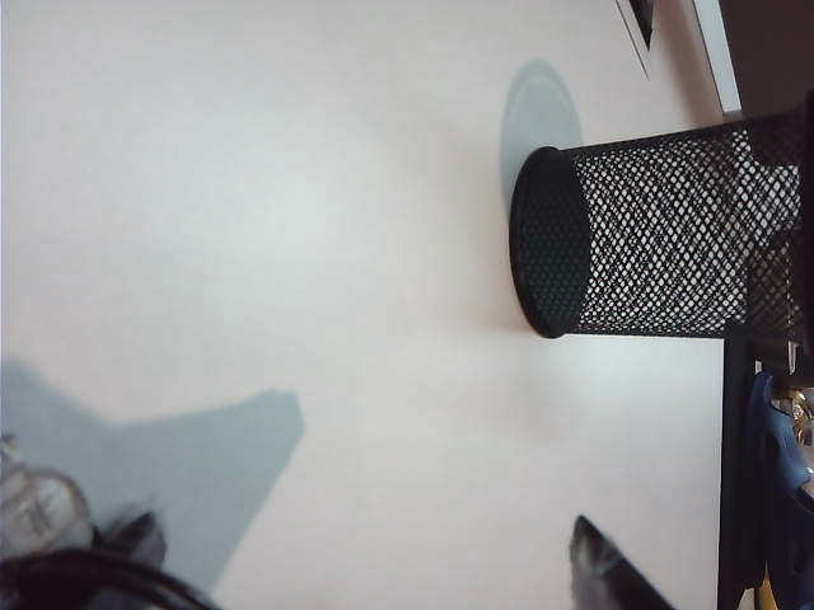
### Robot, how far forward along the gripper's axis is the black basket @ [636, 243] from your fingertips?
~5.8 in.

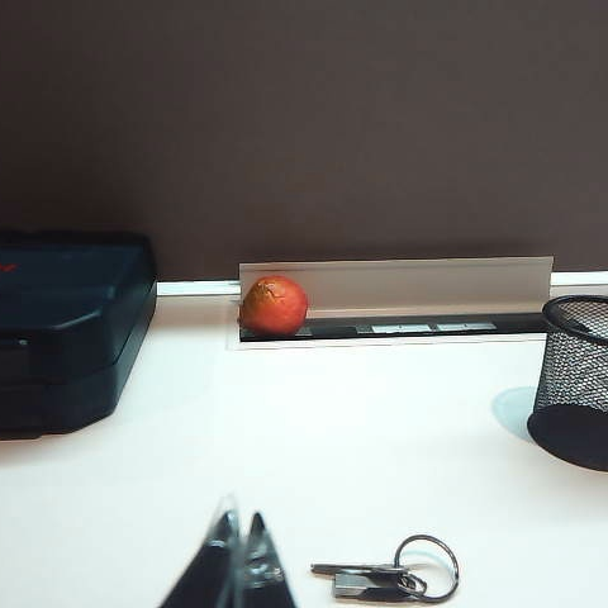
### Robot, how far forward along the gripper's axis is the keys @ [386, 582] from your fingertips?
~5.2 in.

